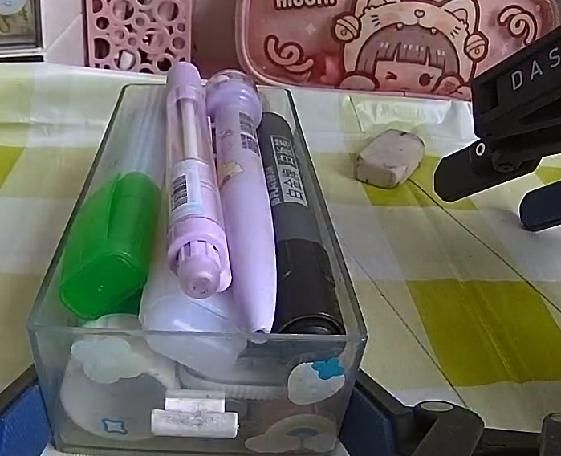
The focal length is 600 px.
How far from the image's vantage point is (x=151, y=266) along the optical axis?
116 millimetres

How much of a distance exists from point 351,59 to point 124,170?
24.7 centimetres

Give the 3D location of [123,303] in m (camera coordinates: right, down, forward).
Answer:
(-0.031, 0.015, 0.114)

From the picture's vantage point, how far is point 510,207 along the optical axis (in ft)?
0.898

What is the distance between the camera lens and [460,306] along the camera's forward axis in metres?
0.207

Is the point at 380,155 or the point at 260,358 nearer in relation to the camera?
the point at 260,358

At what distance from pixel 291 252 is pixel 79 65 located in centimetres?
28.0

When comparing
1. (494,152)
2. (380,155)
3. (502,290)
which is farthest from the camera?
(380,155)

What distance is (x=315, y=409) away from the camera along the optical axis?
4.87 inches

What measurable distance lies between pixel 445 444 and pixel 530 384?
104 millimetres

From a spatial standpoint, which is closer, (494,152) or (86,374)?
(86,374)

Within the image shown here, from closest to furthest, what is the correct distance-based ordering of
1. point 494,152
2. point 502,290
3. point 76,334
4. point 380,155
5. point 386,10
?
point 76,334
point 494,152
point 502,290
point 380,155
point 386,10

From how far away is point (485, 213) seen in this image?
0.266 m

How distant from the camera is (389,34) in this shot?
1.148 ft

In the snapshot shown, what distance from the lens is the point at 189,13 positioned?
1.161ft

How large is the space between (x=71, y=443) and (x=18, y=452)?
29 mm

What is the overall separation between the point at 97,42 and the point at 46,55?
99 millimetres

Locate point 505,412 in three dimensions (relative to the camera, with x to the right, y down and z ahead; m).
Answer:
(0.068, 0.053, 0.164)

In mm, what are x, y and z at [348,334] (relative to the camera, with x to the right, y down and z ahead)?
(13, 21, 116)

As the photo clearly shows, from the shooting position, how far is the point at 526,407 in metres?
0.166

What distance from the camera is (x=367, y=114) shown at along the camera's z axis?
1.077 ft
